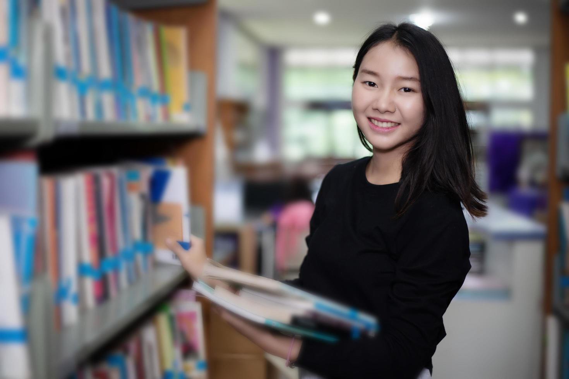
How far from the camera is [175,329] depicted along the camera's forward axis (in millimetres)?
1698

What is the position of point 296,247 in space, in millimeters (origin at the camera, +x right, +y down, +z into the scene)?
(90, 443, 4031)

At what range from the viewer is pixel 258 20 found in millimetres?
7664

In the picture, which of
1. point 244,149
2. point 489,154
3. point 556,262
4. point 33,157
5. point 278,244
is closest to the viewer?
point 33,157

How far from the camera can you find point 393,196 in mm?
1023

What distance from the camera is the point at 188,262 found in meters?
0.97

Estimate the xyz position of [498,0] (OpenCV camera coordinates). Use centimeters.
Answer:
(240, -213, 595)

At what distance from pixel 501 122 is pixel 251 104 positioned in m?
4.90

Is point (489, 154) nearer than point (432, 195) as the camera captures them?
No

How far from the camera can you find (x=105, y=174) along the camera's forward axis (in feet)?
4.37

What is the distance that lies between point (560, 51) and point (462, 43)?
24.2ft

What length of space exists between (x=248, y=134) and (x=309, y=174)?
1.25m

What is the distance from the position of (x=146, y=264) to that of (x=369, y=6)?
448cm

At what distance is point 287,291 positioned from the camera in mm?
700

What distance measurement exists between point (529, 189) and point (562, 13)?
2.95 metres

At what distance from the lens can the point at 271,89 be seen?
10.5m

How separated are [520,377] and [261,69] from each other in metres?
8.20

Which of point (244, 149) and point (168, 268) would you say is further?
point (244, 149)

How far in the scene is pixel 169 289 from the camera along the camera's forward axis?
5.23 feet

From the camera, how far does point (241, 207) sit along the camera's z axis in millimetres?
4594

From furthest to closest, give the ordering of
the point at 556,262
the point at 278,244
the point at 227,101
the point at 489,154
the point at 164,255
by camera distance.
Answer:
the point at 227,101, the point at 489,154, the point at 278,244, the point at 556,262, the point at 164,255

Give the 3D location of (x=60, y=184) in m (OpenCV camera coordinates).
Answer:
(-0.48, -0.01, 1.12)

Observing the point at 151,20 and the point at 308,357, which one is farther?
the point at 151,20
